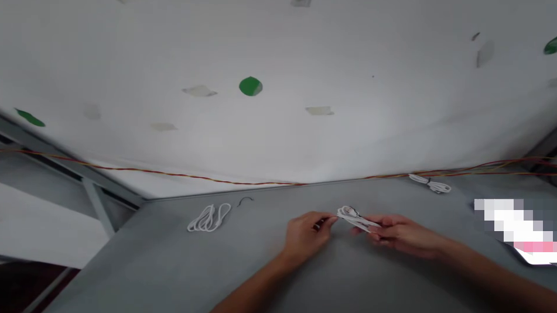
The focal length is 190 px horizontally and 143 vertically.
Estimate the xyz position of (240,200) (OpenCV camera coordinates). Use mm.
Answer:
(-105, 172, 548)

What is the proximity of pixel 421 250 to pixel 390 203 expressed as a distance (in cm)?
18.6

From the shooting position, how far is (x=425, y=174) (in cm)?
44.4

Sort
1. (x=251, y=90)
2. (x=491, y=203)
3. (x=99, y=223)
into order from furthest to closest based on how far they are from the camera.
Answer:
(x=99, y=223)
(x=491, y=203)
(x=251, y=90)

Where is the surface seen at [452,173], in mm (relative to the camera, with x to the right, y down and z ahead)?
(455, 57, 415)

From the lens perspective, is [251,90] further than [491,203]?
No

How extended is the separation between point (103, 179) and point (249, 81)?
1.804 ft

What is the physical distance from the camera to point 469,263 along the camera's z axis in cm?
19.6

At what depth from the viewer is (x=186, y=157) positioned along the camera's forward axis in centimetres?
55.8

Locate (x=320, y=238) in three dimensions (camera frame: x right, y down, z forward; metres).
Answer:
(0.071, 0.188, 0.295)

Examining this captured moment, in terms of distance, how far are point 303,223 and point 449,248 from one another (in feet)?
0.74

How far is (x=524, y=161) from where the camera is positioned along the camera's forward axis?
1.302 ft

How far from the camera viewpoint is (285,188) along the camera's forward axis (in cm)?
55.4

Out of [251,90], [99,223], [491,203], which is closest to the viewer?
[251,90]

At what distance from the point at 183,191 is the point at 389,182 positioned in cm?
60.2

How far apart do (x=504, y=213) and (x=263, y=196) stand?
2.228 feet

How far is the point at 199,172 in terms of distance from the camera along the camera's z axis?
56.3 centimetres

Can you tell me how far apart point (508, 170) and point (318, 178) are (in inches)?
20.27

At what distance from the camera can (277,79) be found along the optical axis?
0.46 meters

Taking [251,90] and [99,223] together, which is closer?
[251,90]

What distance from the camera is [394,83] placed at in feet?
1.23

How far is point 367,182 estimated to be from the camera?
0.49 m
